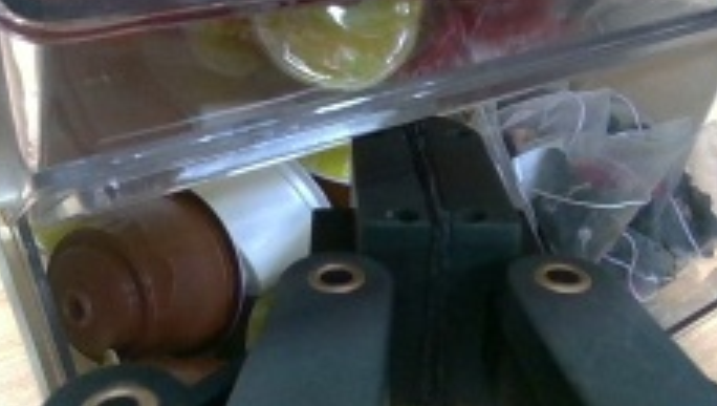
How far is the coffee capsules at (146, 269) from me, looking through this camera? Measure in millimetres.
In camera coordinates, the coffee capsules at (146, 269) has a depth of 172 millimetres.
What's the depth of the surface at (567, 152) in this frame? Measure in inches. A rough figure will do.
From where the picture was taken, the surface at (567, 152) is about 10 inches away.
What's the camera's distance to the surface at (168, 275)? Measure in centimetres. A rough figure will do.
The distance between the lens and the surface at (168, 275) is 17 centimetres.
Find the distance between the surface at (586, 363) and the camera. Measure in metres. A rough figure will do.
The surface at (586, 363) appears at a camera distance of 0.06 metres.
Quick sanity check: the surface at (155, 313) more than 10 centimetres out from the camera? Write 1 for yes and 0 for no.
1
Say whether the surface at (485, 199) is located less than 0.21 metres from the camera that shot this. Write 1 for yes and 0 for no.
1
